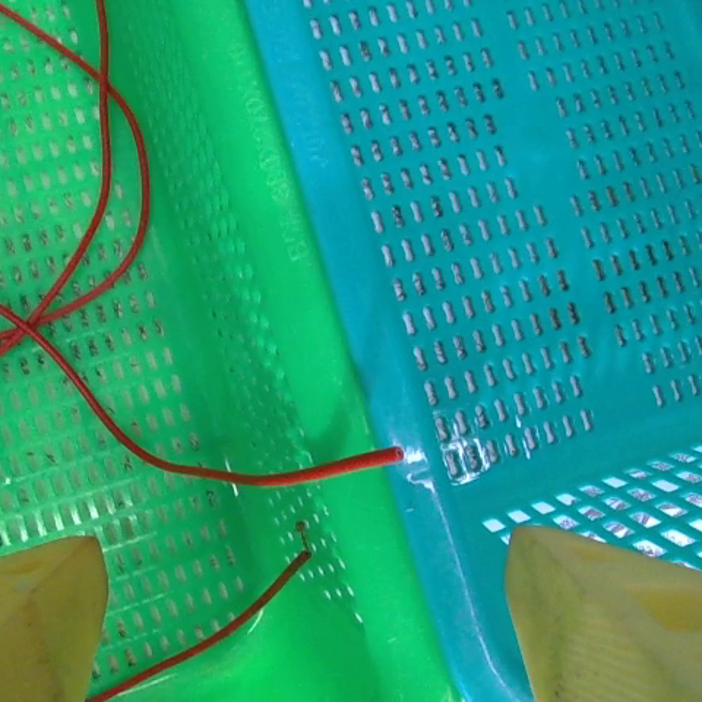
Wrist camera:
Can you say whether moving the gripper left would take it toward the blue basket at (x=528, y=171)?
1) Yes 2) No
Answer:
2)
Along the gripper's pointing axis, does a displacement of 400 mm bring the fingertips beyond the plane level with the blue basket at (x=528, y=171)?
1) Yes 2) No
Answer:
1)
